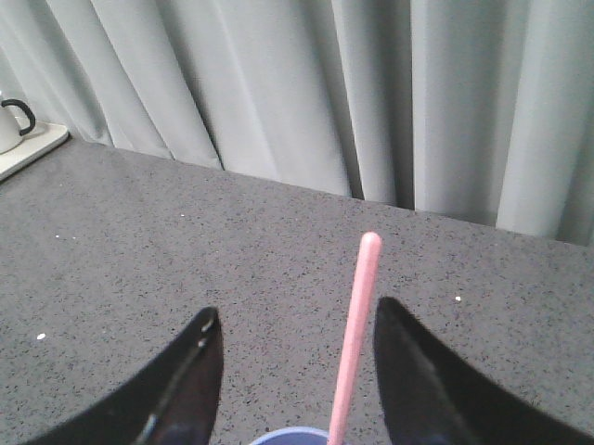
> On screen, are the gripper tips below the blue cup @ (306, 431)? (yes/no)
No
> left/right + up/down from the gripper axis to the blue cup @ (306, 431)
Right: 0.3 centimeters, then down: 11.4 centimeters
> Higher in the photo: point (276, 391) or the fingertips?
The fingertips
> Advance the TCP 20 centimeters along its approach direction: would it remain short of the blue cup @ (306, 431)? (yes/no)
No
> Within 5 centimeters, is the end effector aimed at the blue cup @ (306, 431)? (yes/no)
No
